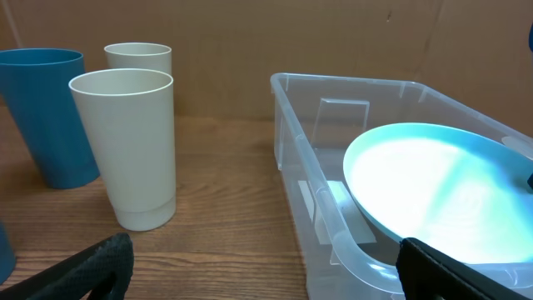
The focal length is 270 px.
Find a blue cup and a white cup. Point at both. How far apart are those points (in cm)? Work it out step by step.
Blue cup: at (37, 70), depth ≈ 27.8 cm
White cup: at (122, 96), depth ≈ 22.3 cm
Gap across the image ≈ 12.5 cm
Depth gap = 27.8 - 22.3 = 5.5 cm
Straight-line distance = √(gap across the image² + depth gap²) = √(12.5² + 5.5²) = 13.7 cm
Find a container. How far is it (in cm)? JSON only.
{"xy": [330, 107], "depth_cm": 47.2}
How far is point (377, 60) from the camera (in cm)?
56.8
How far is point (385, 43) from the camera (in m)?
0.551
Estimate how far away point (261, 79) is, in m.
0.575
